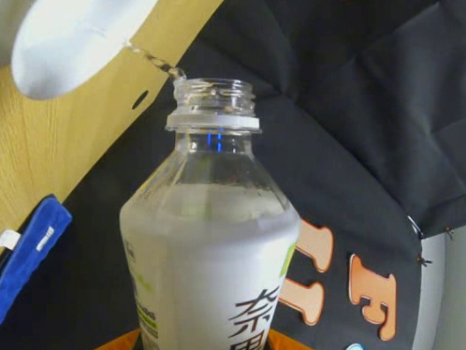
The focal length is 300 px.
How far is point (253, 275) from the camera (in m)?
0.078
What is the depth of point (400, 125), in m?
0.838
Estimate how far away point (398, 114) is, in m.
0.802
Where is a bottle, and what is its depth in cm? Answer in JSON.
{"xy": [211, 221], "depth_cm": 7.5}
